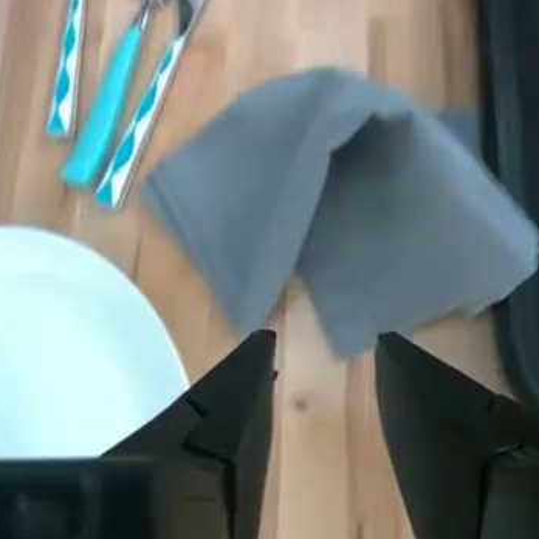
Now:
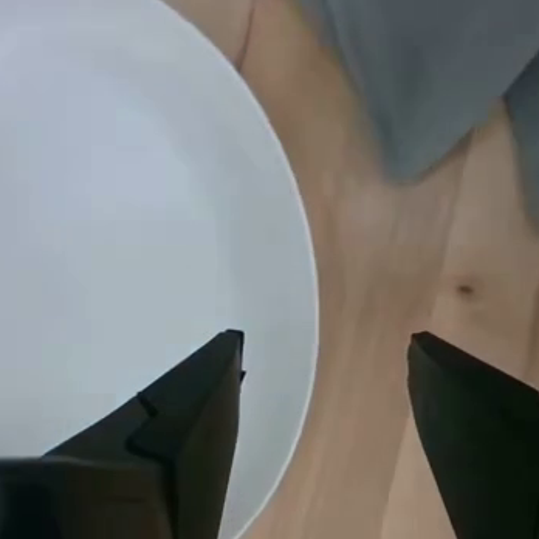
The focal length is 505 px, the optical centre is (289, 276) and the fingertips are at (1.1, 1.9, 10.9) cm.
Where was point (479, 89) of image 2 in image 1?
[280, 247]
